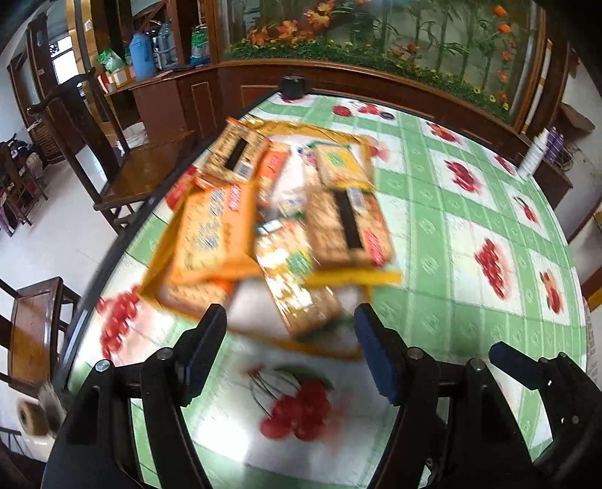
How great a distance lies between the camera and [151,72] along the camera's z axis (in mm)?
952

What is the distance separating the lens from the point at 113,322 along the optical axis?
0.178 metres

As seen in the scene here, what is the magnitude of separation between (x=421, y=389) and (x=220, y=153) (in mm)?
259

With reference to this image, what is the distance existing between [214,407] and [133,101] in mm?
2074

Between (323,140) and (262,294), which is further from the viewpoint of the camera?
(323,140)

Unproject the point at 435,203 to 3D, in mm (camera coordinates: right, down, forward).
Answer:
(205, -61, 275)

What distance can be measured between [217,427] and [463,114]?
4.744ft

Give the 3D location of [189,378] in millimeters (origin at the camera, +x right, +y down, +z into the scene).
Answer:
(-35, 46, 66)

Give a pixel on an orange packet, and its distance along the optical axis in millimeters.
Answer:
(215,233), 173 millimeters

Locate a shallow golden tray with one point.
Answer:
[331, 129]

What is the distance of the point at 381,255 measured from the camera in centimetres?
16.5

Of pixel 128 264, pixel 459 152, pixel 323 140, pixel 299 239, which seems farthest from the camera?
pixel 459 152

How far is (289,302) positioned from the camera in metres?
0.171

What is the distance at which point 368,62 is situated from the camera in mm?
838

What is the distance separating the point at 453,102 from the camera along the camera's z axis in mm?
782

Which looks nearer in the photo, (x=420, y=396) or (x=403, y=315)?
(x=420, y=396)

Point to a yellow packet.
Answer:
(338,165)

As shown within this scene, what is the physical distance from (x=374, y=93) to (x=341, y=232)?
113.1 cm

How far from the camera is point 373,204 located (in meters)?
0.191

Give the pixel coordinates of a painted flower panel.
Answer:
[376, 40]

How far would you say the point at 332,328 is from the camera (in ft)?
0.606

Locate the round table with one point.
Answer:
(471, 211)
